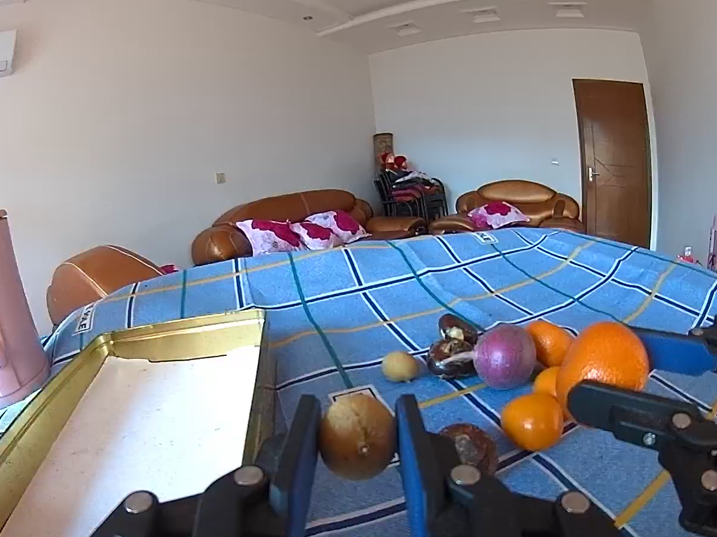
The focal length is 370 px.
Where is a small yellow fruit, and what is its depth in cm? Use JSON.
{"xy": [399, 366], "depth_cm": 28.9}
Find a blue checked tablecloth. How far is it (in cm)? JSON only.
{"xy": [485, 286], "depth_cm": 46.8}
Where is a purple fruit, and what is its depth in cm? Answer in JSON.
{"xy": [505, 357], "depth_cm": 24.7}
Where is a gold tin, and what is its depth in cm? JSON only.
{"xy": [169, 331], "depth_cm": 34.1}
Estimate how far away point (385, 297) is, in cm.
45.9
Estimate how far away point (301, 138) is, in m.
3.405
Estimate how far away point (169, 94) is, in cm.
218.5
